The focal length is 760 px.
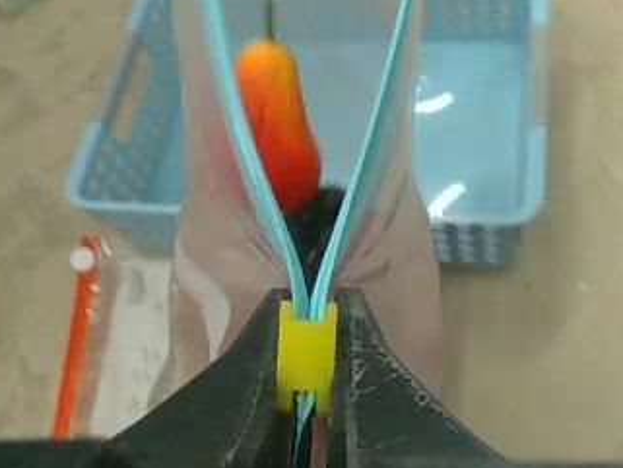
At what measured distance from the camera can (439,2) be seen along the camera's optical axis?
0.542 metres

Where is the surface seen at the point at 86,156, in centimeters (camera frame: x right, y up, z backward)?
(-14.5, 5.1, -49.4)

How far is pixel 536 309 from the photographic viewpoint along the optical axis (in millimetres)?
468

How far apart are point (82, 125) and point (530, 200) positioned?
381 mm

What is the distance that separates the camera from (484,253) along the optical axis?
46.2cm

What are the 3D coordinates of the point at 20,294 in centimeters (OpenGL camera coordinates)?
(-20.8, -4.2, -55.9)

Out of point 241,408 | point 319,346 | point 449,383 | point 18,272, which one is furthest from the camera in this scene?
point 18,272

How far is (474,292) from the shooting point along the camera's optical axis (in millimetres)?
481

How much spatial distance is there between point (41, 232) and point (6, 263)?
3.3cm

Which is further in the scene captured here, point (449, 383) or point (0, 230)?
point (0, 230)

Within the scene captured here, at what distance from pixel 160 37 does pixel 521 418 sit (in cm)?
37.1

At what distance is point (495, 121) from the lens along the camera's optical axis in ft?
1.748

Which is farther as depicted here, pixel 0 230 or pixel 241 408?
pixel 0 230

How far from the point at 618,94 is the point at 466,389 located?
24.0 cm

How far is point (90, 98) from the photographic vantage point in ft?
2.086

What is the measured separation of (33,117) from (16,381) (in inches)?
8.99

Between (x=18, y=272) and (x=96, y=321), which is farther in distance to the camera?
(x=18, y=272)

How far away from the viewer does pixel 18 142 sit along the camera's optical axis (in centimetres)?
63.0

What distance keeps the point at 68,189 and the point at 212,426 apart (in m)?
0.427

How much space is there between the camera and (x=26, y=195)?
0.601m

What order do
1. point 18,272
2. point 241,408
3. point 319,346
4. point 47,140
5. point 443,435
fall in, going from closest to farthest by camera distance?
point 443,435 → point 241,408 → point 319,346 → point 18,272 → point 47,140

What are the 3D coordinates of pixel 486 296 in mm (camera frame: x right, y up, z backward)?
(111, -39, -479)

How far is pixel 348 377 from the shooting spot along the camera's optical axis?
0.320ft
